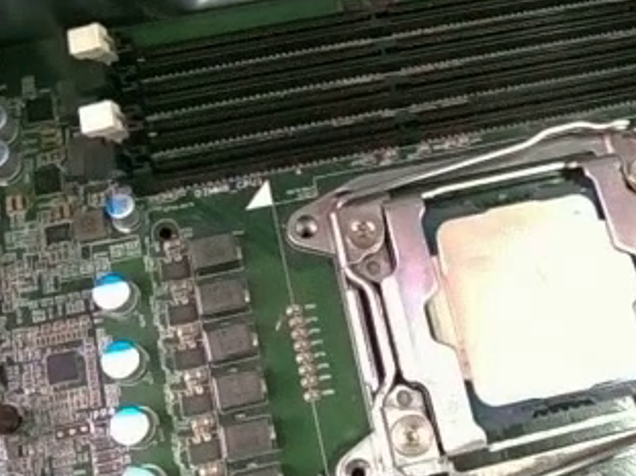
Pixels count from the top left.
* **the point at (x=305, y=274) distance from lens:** 19 centimeters
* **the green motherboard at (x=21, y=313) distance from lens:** 19 centimeters
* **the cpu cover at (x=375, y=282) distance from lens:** 18 centimeters
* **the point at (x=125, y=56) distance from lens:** 19 centimeters
